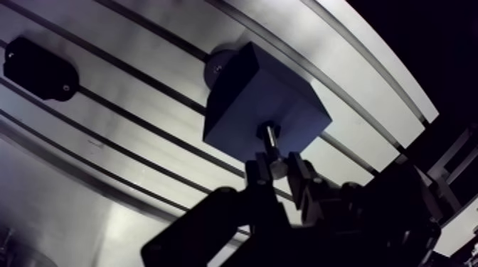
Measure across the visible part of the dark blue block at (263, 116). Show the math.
Physical size ≈ 9.5 cm
Edge pixels: (215, 82), (305, 147)
Size in pixels = √((305 - 215)² + (147 - 82)²) = 111 px
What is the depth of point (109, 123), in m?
0.286
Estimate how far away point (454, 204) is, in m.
1.568
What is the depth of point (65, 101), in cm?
26.7
